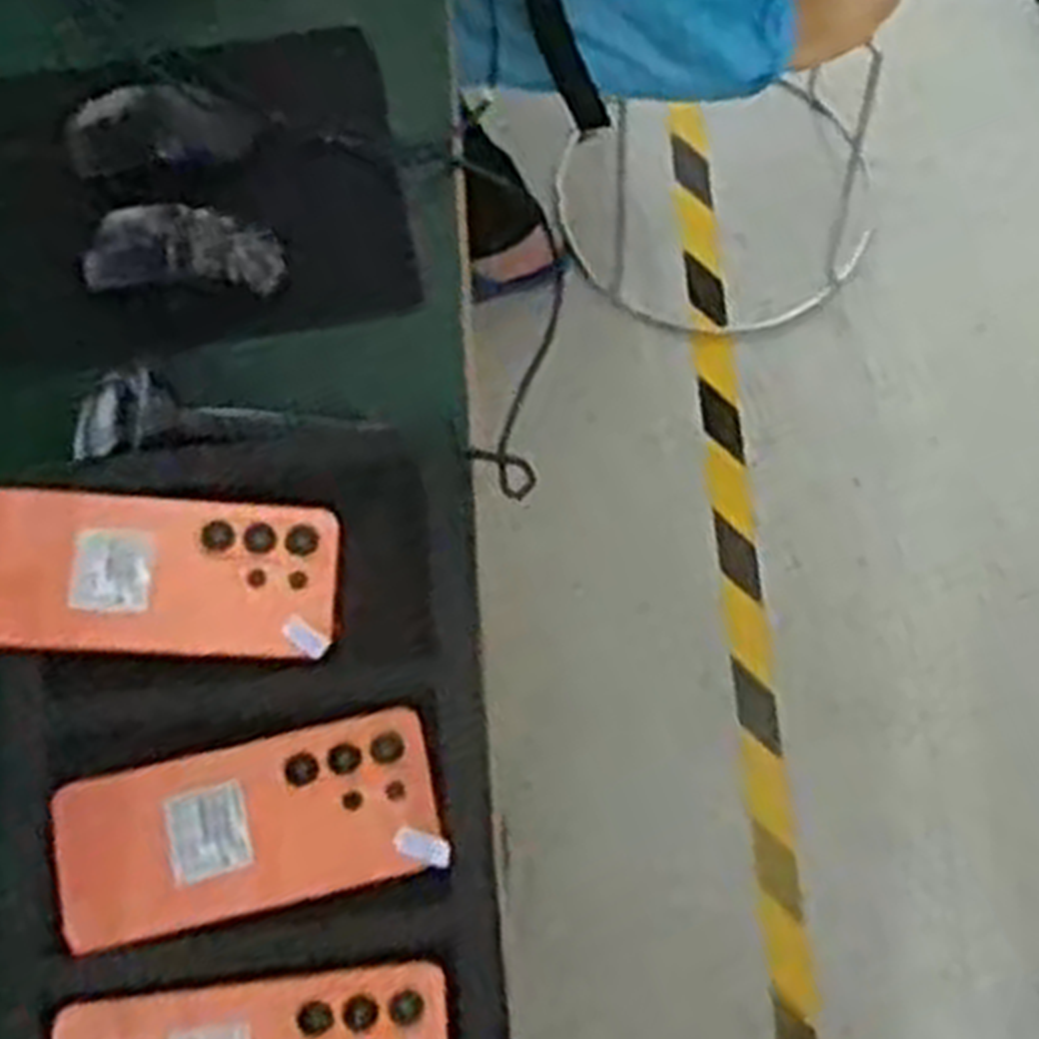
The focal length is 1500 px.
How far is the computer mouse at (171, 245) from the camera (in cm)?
87.9
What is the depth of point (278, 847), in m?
0.696
